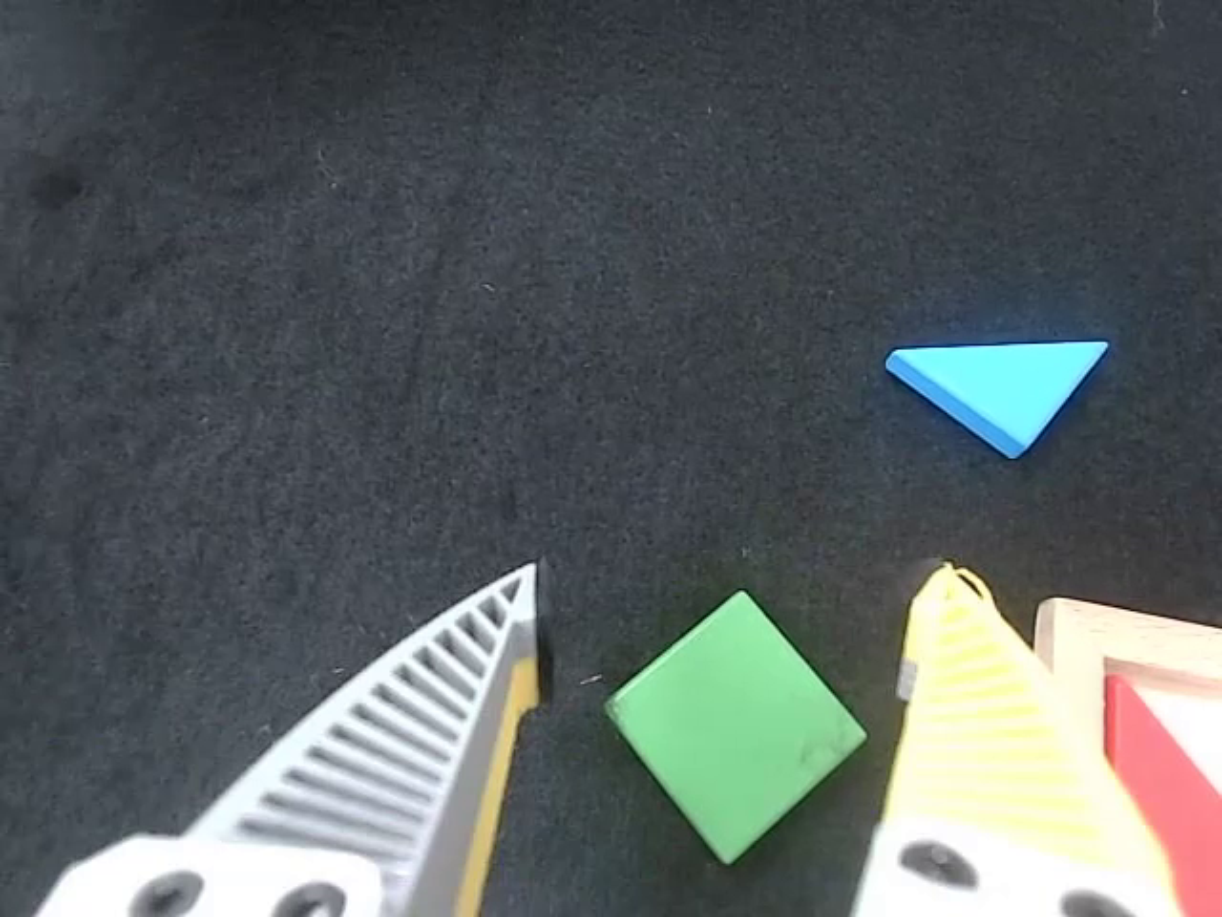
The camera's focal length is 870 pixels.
### Estimate the offset from the camera to the green square in inches, expressed along x right, y down, z forward.
(1.1, 2.0, 6.3)

